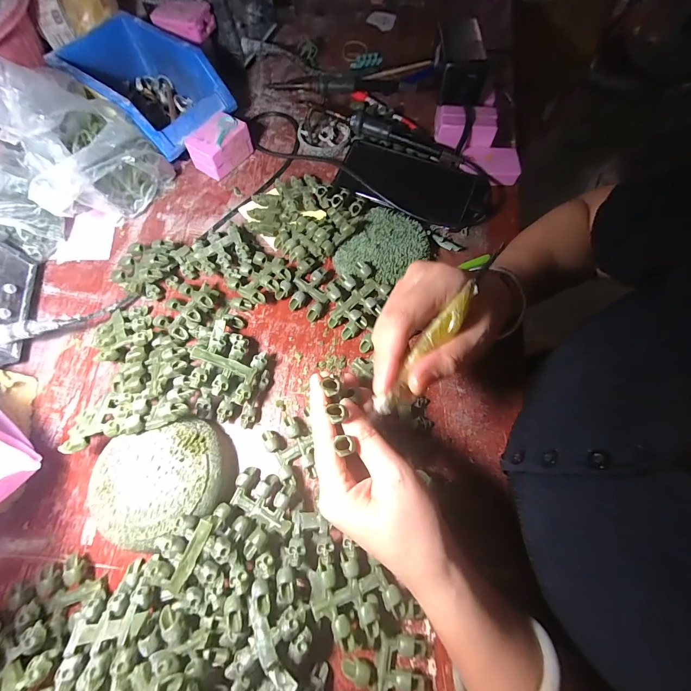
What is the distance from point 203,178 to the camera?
427mm

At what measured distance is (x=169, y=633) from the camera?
0.221m

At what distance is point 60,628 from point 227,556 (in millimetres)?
139

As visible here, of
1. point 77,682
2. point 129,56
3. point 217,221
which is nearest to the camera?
point 77,682

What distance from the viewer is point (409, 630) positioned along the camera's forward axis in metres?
0.252

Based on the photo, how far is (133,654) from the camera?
220mm

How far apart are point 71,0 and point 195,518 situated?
62.9 centimetres

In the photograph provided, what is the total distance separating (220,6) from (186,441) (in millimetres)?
543

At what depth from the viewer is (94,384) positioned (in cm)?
32.9

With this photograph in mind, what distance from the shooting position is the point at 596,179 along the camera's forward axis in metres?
1.589

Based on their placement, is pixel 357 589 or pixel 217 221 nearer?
pixel 357 589

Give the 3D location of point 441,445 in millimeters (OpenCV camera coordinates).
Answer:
(88, 91, 305)

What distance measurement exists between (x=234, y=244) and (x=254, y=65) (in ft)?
1.123

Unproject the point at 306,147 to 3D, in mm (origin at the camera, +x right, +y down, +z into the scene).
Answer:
(-52, -260, 437)

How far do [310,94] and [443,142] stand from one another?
0.212 m

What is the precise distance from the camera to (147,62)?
458 mm

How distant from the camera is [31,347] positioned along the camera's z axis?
0.340 metres

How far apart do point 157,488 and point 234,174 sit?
372 mm

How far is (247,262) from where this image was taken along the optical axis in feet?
1.192

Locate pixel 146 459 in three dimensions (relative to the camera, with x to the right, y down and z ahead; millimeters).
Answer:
(-160, 92, 268)

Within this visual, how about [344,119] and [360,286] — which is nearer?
[360,286]

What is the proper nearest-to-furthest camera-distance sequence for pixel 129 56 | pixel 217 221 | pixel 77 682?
pixel 77 682 < pixel 217 221 < pixel 129 56

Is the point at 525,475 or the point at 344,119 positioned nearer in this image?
the point at 525,475
